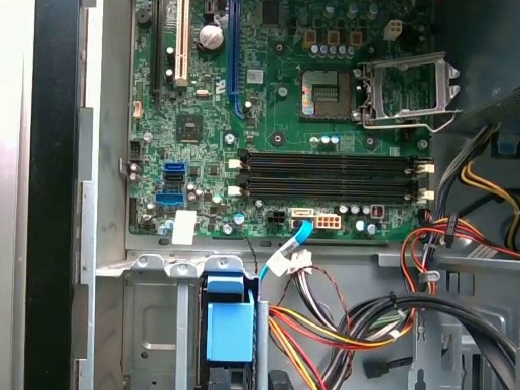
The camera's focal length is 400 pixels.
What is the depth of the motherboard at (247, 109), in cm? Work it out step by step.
Actual size ≈ 23.8 cm
Edge pixels: (131, 106), (429, 116)
Size in the image = √((429 - 131)² + (116 - 106)²) = 298 px
Depth = focal length × actual size / size in the image = 400 × 23.8 / 298 = 31.9 cm
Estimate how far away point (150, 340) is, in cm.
33.5
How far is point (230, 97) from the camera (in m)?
0.32
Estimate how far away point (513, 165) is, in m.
0.34
